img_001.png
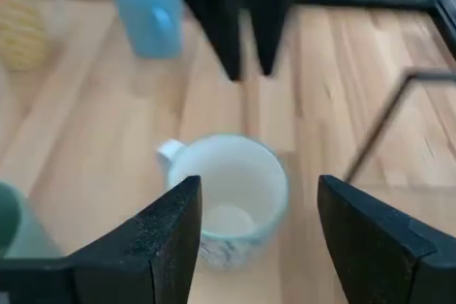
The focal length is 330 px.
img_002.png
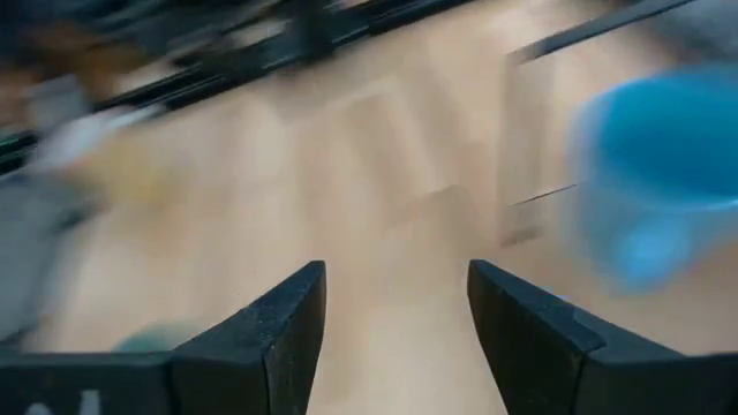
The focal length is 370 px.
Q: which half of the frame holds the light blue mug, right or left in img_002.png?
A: Right.
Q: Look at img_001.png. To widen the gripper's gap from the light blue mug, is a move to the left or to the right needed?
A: Right.
